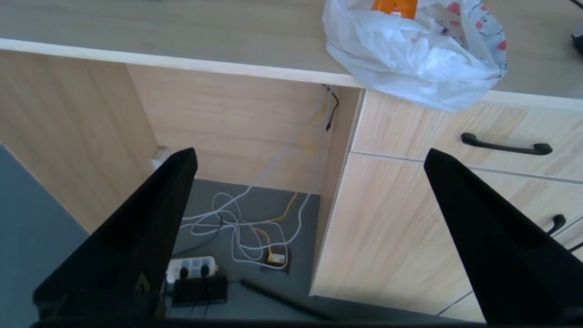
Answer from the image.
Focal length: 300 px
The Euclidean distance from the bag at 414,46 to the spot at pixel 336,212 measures 40.2 cm.
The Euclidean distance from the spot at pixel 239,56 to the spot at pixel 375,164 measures 28.4 cm.
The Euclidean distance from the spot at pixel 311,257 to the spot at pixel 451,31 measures 93.5 cm.
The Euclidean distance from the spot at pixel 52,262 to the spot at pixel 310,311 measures 99.8 cm.
